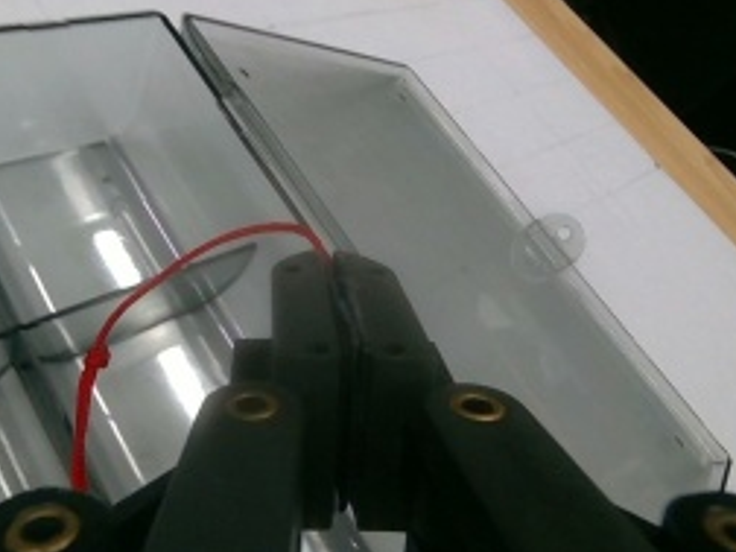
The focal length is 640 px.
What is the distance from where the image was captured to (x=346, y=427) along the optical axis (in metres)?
0.083

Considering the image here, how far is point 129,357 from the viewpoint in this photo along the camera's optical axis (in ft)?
0.489

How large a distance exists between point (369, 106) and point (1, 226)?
144mm

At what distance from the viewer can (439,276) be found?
0.216m

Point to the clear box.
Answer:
(97,252)

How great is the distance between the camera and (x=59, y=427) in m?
0.129

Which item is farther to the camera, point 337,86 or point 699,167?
point 699,167

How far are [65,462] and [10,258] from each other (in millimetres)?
55

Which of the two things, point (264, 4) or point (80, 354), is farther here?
point (264, 4)

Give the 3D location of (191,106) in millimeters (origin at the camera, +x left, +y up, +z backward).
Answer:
(44, 42, -155)

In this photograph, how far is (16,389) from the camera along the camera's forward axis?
0.131 meters

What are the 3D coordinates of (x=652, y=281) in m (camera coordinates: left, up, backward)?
(-0.110, -0.003, -0.268)

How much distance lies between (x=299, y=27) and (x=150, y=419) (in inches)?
6.87

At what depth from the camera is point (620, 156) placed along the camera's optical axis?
1.014ft

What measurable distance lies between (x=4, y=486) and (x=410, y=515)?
0.303 feet

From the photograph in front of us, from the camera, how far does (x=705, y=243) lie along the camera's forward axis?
0.301m

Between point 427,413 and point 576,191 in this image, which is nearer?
point 427,413

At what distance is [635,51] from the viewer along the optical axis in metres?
1.648
